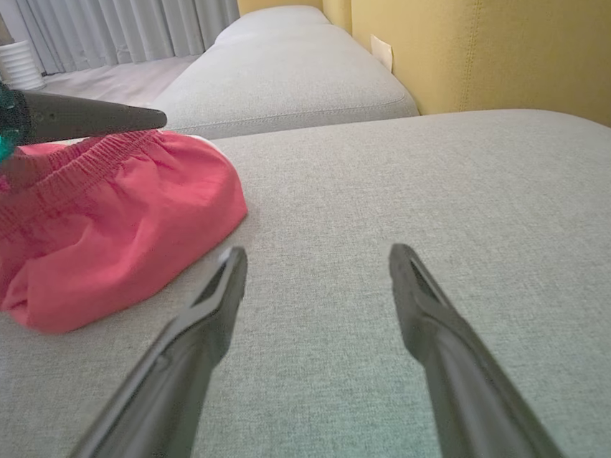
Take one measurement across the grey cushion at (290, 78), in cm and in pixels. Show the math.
True span ≈ 48.6 cm
Edge pixels: (162, 93), (384, 68)
Span in the image = sqrt((384 - 162)^2 + (93 - 68)^2) = 223 px
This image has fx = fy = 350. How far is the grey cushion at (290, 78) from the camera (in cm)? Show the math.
Distance from the camera = focal length * true span / span in the image = 350 * 48.6 / 223 = 76.3 cm
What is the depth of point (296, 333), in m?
0.187
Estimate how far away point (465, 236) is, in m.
0.235
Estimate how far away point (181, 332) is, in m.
0.077
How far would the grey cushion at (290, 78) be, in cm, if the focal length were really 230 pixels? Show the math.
Distance from the camera = focal length * true span / span in the image = 230 * 48.6 / 223 = 50.1 cm
